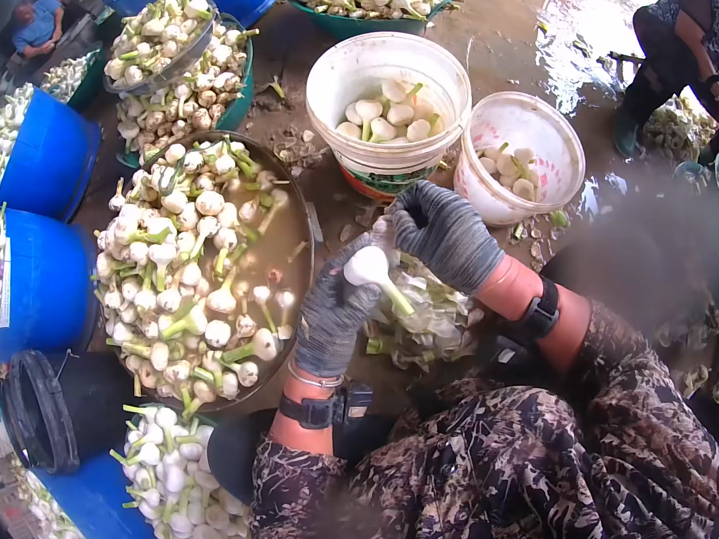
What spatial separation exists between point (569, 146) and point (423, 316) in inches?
19.78

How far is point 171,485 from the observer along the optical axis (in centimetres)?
44.1

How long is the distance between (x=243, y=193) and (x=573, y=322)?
61.8 centimetres

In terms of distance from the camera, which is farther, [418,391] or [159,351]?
[159,351]

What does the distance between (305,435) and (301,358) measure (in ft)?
0.294

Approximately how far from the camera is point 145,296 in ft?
1.621

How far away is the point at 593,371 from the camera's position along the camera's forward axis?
240mm

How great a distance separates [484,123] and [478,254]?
1.663 ft

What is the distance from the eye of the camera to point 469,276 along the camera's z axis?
0.886ft

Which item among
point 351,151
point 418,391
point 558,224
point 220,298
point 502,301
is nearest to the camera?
point 502,301

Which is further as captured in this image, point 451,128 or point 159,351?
point 159,351

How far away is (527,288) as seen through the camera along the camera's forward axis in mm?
261

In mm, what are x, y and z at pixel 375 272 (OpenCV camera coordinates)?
(15, 3, 300)

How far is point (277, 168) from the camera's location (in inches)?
22.81

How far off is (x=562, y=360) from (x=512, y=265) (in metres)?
0.120

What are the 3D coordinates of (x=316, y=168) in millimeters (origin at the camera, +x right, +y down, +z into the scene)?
(-113, -265, 774)

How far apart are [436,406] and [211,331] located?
17.23 inches

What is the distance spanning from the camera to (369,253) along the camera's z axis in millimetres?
302

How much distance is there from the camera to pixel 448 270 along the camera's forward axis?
0.910ft

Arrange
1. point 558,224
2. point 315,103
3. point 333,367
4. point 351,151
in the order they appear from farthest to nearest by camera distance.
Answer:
point 558,224
point 315,103
point 351,151
point 333,367

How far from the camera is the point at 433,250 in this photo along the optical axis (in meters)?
0.278

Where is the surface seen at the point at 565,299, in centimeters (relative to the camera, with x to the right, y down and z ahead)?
(20.7, 2.8, 26.0)
